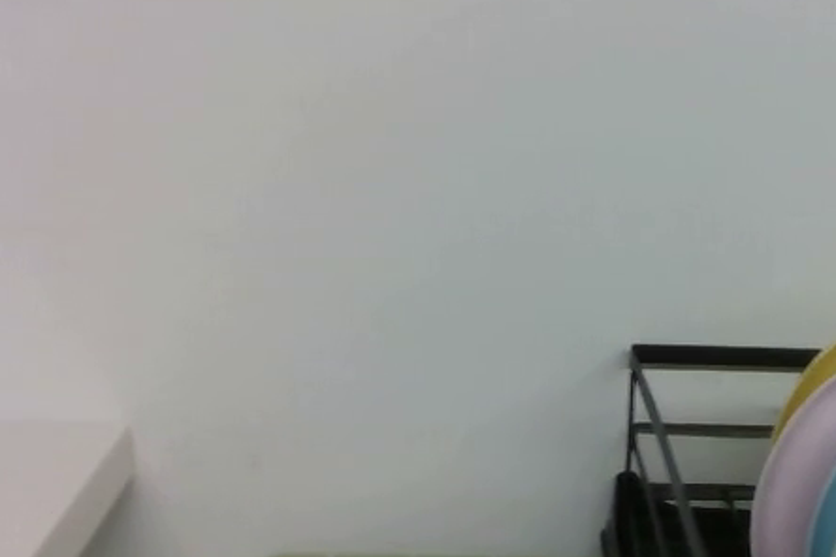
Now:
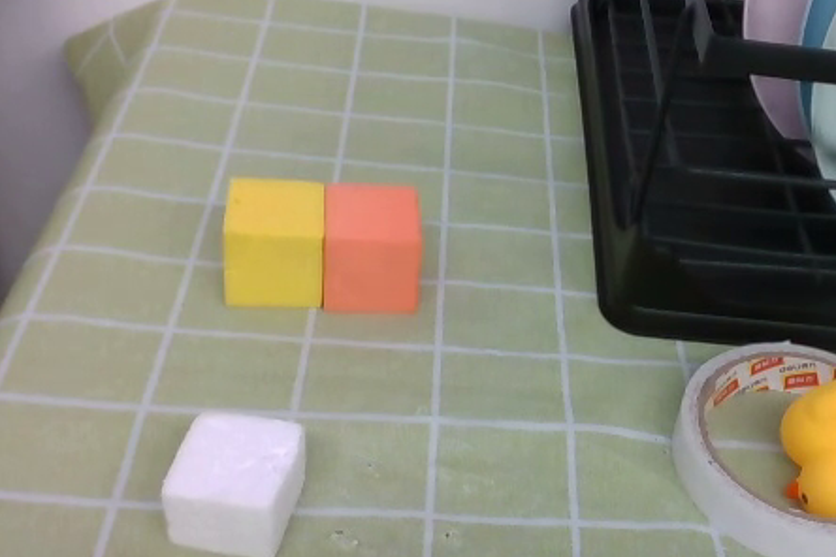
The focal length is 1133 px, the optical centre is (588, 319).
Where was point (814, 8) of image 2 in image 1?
[815, 543]
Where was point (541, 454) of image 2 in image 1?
out of view
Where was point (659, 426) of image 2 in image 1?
out of view
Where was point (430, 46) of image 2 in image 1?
out of view
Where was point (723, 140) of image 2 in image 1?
out of view
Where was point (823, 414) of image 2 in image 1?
out of view
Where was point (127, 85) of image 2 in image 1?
out of view
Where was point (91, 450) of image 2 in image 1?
out of view
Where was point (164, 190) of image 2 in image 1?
out of view
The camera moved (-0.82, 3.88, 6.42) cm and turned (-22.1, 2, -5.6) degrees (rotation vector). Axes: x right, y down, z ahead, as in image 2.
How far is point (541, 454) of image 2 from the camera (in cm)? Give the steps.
Same point in image 1: out of view, so can't triangulate
Estimated depth ≈ 41.5 cm
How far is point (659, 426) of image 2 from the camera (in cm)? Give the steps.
Same point in image 1: out of view, so can't triangulate
Estimated depth ≈ 43.7 cm
